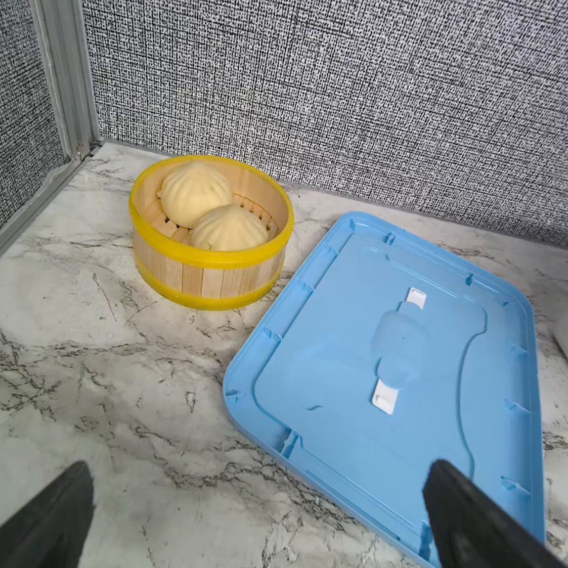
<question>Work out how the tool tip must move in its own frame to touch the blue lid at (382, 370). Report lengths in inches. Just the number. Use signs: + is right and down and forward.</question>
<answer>4.6, 4.5, 7.2</answer>
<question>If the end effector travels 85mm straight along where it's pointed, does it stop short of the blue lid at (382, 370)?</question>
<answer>yes</answer>
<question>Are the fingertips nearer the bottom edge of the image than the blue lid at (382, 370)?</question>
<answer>yes</answer>
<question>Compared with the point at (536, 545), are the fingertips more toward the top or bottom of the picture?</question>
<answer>top</answer>
